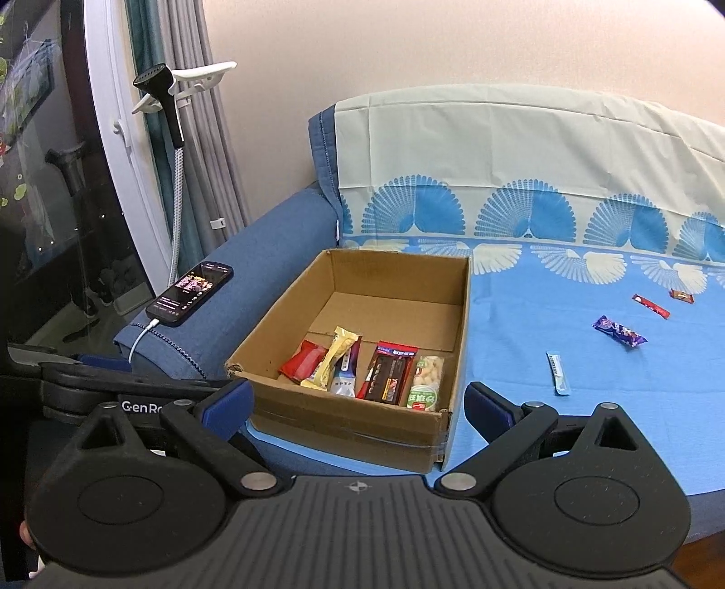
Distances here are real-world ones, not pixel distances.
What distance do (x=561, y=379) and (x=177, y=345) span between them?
57.9 cm

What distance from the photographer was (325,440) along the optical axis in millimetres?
409

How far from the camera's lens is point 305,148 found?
40.95 inches

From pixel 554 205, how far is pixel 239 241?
74.8 cm

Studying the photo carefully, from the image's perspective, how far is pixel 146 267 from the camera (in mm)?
1107

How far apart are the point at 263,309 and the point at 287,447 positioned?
242 mm

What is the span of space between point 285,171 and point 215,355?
850mm

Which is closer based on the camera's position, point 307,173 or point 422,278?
point 422,278

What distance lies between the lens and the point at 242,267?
586 mm

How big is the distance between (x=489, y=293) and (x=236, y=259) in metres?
0.513

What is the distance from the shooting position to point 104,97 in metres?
0.756

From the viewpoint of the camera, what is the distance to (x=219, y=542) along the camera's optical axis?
0.039 meters

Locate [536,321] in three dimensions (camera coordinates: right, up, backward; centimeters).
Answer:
(33.8, -3.4, -58.7)

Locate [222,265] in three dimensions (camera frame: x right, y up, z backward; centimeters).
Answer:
(-24.0, 6.6, -55.9)

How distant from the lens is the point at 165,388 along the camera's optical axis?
13.6 centimetres

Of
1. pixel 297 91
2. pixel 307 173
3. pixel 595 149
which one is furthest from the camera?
pixel 307 173

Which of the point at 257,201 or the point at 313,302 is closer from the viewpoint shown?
the point at 313,302

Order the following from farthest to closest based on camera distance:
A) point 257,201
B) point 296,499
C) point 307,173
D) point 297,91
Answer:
point 257,201 → point 307,173 → point 297,91 → point 296,499

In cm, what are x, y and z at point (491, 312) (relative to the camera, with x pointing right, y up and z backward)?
(25.8, -1.7, -63.3)

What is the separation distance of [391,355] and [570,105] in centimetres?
74.0

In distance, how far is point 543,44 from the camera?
2.040 ft

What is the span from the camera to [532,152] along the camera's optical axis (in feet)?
2.269

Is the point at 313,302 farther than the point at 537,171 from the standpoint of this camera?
No
